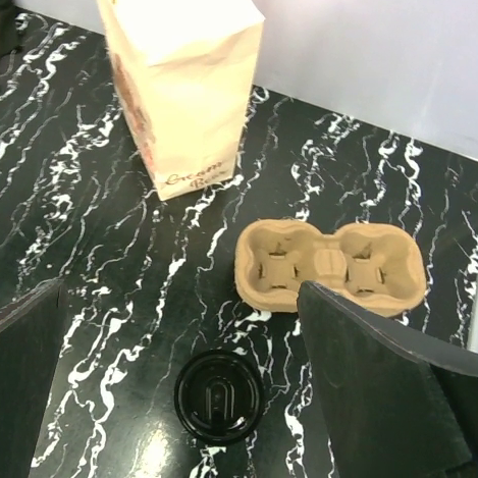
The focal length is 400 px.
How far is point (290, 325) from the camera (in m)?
0.510
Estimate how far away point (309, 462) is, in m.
0.450
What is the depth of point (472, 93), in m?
0.528
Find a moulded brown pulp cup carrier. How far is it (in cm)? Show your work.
Pixel: (371, 261)
Endpoints: (235, 263), (424, 272)
Size in the image = √((424 - 235)² + (272 - 263)²) = 189 px
Actual size ≈ 21.7 cm
Distance = focal length × actual size / size in the image = 400 × 21.7 / 189 = 45.9 cm
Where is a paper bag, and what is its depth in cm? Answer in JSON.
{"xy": [183, 45], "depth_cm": 33.7}
